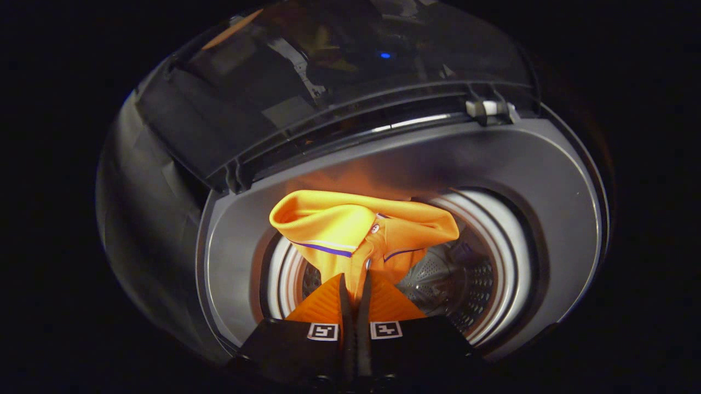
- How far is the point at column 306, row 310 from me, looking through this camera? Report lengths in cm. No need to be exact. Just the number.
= 9
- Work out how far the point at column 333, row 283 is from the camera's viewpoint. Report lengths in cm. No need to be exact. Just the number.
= 12
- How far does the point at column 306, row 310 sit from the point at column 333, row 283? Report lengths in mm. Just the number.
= 38
